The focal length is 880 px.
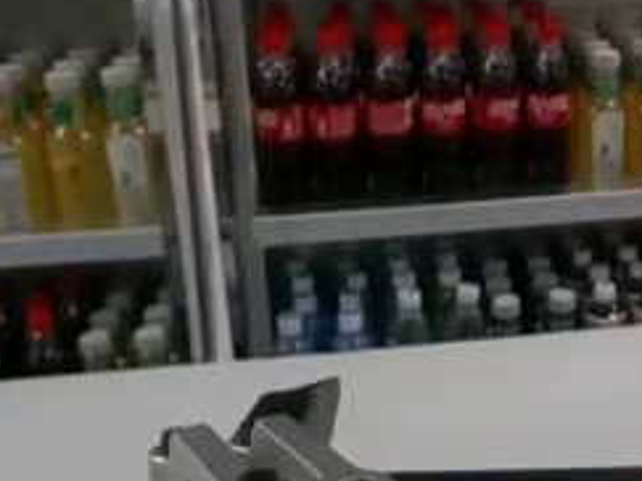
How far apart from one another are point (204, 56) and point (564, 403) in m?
0.64

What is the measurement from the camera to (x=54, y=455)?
566 mm

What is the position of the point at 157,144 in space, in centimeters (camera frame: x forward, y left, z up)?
(108.0, 18.5, 11.4)

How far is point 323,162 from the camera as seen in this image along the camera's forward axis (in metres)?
1.17

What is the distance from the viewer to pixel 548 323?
1.21 meters

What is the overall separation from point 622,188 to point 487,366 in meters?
0.64

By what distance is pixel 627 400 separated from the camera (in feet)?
1.81

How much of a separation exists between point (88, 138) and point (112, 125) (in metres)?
0.03

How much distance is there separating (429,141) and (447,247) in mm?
269

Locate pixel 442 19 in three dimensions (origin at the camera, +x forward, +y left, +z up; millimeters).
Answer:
(1180, -167, 301)

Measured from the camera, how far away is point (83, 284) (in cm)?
136.5

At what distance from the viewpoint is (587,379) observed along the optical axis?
1.899 feet

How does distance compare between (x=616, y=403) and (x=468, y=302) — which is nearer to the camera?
(x=616, y=403)

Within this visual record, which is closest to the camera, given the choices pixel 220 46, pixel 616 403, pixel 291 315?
pixel 616 403

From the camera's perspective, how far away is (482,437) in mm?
531

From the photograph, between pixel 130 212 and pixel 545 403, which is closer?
pixel 545 403

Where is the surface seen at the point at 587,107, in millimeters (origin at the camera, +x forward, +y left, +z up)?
(1132, -358, 179)

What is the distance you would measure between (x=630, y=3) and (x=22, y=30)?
0.98 meters

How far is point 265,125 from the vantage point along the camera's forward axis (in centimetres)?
113.6

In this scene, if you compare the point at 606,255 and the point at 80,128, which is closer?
the point at 80,128

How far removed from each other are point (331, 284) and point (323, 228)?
0.21m

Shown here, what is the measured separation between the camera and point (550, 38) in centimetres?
111.0

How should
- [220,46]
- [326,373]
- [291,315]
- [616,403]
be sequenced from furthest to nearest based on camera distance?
1. [291,315]
2. [220,46]
3. [326,373]
4. [616,403]
